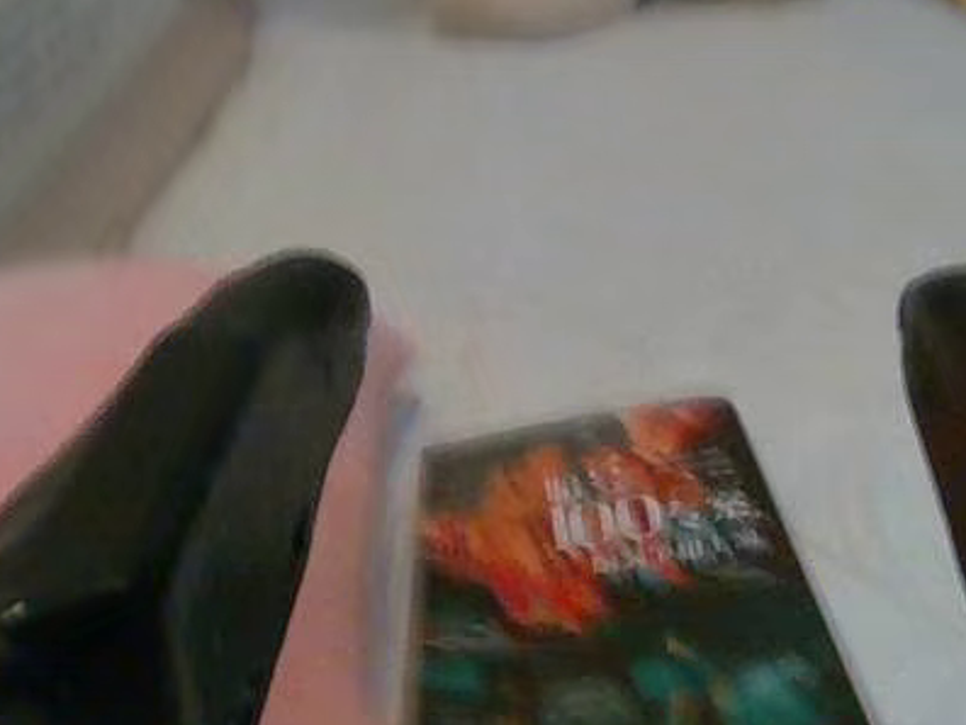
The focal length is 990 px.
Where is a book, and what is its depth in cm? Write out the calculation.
Location: (621, 636)
Edges: (419, 596), (811, 596)
Size in pixels = 811 - 419 = 392 px
Physical size ~ 14.0 cm
Distance = focal length * physical size / size in pixels = 990 * 14.0 / 392 = 35.4 cm
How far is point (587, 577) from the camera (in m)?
0.364
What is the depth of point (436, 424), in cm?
46.8
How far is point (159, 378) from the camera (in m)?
0.074
